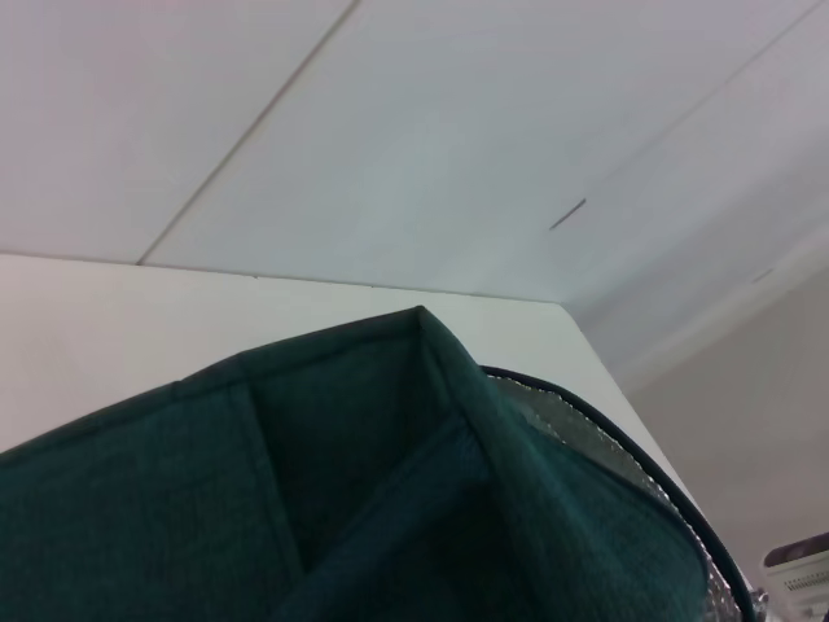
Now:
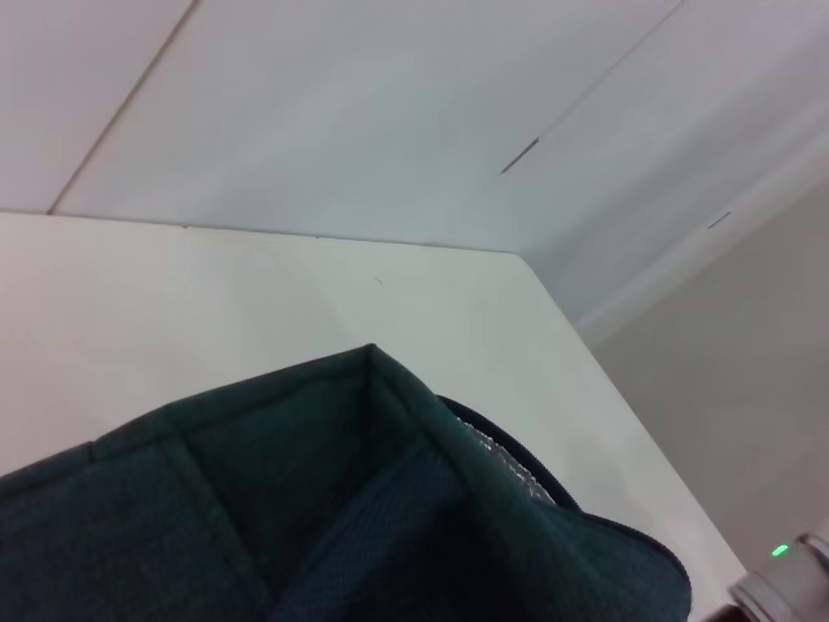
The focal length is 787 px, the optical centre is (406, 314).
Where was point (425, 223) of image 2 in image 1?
[473, 274]
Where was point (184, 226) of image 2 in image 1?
[254, 275]
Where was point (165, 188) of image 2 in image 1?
[241, 242]
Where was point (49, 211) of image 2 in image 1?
[139, 262]
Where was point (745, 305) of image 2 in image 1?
[784, 359]
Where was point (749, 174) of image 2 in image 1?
[790, 233]
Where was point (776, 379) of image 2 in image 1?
[814, 435]
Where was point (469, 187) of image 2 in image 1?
[517, 242]
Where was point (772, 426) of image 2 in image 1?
[809, 483]
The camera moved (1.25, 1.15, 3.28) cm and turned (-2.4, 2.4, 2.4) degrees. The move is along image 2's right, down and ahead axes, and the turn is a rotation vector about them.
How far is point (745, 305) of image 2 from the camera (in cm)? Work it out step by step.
Match in image 1: (784, 359)
Lens distortion: small
With the camera's turn undone = (784, 359) rotated by (2.4, -2.4, -2.4) degrees = (745, 311)
Disparity in y = 311 - 305 = 6 px, too small to triangulate
Depth ≈ 140.5 cm
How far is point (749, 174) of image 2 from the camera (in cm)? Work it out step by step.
Match in image 1: (790, 233)
Lens distortion: small
With the camera's turn undone = (790, 233) rotated by (2.4, -2.4, -2.4) degrees = (748, 186)
Disparity in y = 186 - 174 = 12 px
Pixels from centre = 186 - 314 = -128 px
Depth = (focal length × move down - pixels from centre × move ahead) / disparity = (787 × 1.15 - (-128) × 3.28) / 12 = (905.05 - (-419.84)) / 12 = 1324.89 / 12 = 110.4 cm
